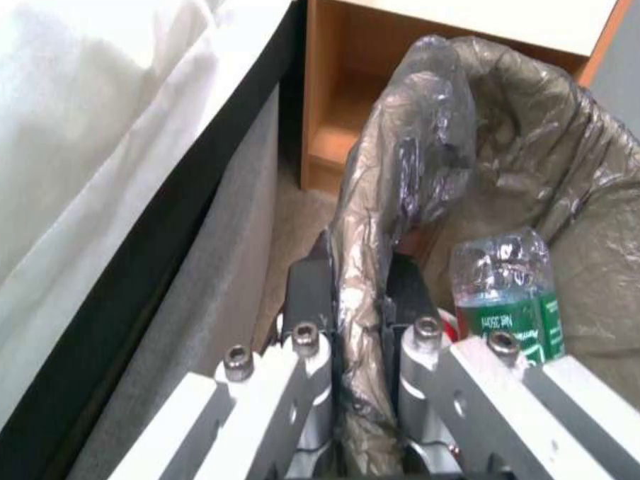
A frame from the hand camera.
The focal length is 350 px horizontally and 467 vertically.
Prompt: Which one's further back, the spot at pixel [535, 323] or the spot at pixel [359, 326]?
Response: The spot at pixel [535, 323].

Prompt: The bottle at [510, 302] is it farther from camera than the spot at pixel [117, 136]? Return a boolean.
Response: True

Prompt: Figure out whether the spot at pixel [170, 465] or the dark crinkled bag at [544, 146] is nearer the camera.
Response: The spot at pixel [170, 465].

Prompt: In this picture, how far from the camera is the spot at pixel [110, 125]? Round it.
Response: About 13 cm.

Prompt: Depth reading at the spot at pixel [505, 64]? Round it.
Response: About 16 cm.

Prompt: Between the bottle at [510, 302] and the dark crinkled bag at [544, 146], how far is it? Round it.
Response: About 6 cm.

Prompt: How far is the spot at pixel [590, 13] from where the picture was taken? Round it.
Response: About 40 cm.

